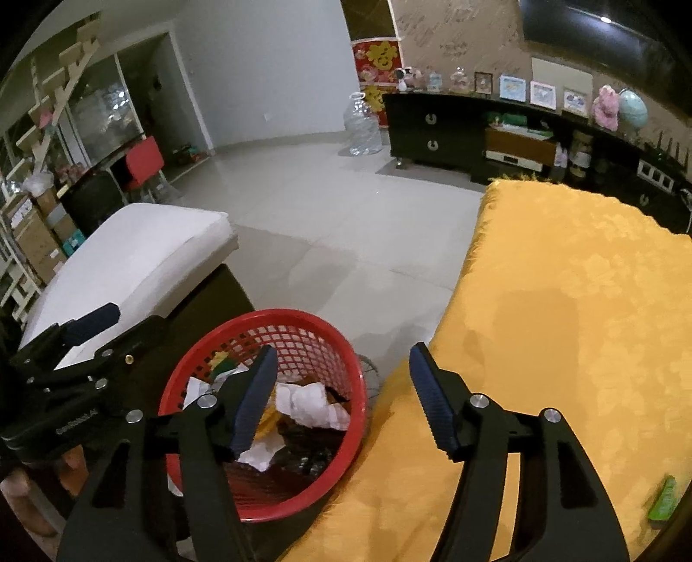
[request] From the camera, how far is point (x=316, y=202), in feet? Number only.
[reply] 4.2
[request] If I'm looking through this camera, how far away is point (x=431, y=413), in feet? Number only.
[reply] 0.3
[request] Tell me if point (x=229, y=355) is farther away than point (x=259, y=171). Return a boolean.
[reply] False
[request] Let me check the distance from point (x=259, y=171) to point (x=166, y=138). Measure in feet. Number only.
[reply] 10.4
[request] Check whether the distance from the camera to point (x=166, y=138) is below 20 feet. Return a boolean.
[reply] True
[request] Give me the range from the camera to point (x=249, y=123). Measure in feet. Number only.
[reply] 7.6
